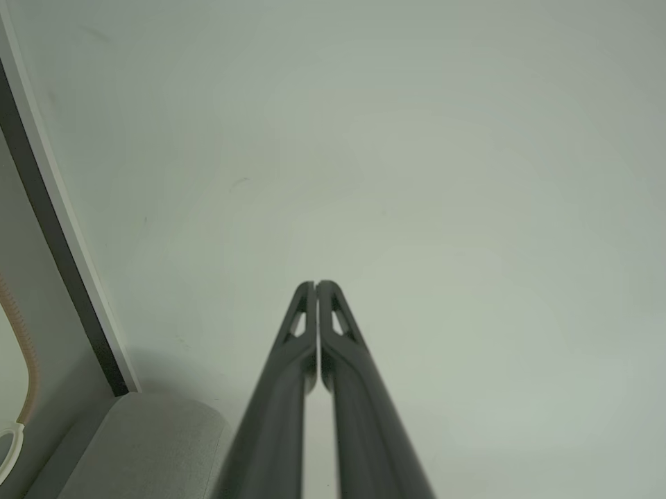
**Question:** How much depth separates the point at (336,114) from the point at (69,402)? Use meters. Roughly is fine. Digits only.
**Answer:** 0.12

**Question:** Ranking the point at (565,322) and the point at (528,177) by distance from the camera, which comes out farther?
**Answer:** point at (565,322)

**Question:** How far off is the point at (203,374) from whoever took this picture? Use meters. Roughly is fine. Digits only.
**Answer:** 0.77

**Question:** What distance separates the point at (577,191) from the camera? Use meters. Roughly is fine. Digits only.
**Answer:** 0.58

